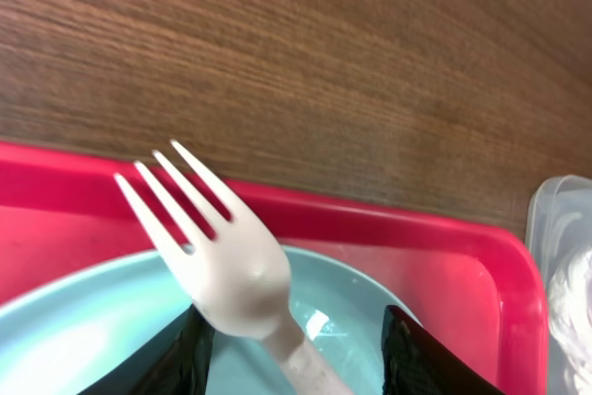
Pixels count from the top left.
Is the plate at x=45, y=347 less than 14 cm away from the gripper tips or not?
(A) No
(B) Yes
B

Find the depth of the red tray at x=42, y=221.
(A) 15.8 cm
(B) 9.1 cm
B

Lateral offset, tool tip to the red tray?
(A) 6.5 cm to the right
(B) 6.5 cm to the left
B

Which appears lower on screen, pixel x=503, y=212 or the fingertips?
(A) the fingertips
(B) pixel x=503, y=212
A

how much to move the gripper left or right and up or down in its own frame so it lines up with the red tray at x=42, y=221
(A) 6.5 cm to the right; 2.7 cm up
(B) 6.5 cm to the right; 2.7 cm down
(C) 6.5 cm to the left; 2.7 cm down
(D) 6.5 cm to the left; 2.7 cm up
D

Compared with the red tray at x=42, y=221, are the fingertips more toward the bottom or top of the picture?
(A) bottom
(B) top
A

